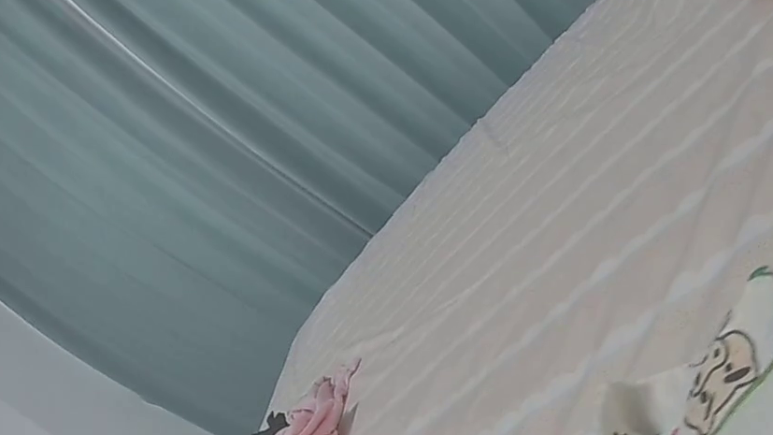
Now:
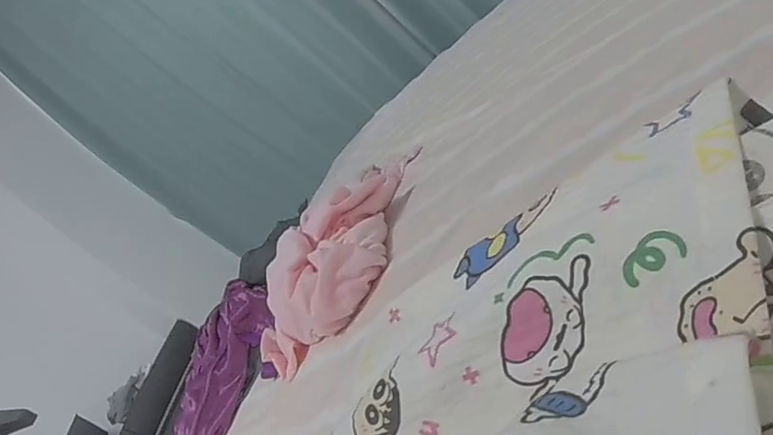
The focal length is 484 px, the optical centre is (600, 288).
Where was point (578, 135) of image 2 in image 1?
[456, 388]
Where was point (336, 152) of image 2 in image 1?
[291, 328]
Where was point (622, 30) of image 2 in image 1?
[485, 276]
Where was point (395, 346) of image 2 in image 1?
out of view
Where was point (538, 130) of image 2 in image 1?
[434, 375]
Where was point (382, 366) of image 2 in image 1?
out of view
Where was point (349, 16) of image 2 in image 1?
[283, 207]
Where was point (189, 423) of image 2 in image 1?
out of view
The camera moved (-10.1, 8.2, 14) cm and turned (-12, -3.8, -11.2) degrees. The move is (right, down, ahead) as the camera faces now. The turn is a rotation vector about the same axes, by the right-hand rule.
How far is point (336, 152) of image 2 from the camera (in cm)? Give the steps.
Match in image 1: (291, 328)
Lens distortion: too large to triangulate
Depth by eye ≈ 178.4 cm
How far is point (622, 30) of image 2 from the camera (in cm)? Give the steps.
Match in image 1: (485, 276)
Lens distortion: too large to triangulate
Depth by eye ≈ 40.7 cm
